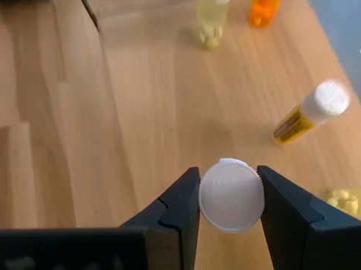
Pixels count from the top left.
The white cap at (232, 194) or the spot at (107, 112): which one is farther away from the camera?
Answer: the spot at (107, 112)
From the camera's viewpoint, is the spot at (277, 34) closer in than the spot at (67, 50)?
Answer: yes
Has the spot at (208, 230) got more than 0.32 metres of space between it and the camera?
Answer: no
